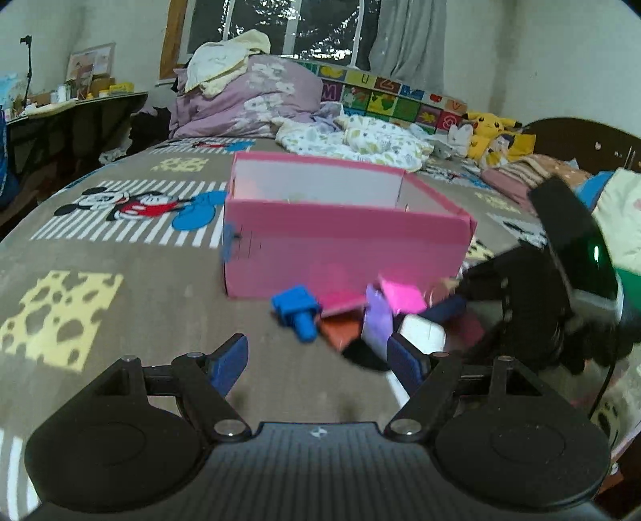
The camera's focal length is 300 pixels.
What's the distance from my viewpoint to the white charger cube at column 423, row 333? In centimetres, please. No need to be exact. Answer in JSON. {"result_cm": 25}
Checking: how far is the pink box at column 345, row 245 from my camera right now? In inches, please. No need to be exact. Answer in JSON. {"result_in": 11}
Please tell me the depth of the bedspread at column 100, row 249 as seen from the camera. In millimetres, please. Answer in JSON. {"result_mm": 325}
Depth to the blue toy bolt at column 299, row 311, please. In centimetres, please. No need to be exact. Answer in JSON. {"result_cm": 26}
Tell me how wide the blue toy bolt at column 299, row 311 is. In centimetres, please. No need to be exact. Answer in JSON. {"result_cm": 4}
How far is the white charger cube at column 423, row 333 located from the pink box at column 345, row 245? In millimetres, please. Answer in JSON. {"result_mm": 112}
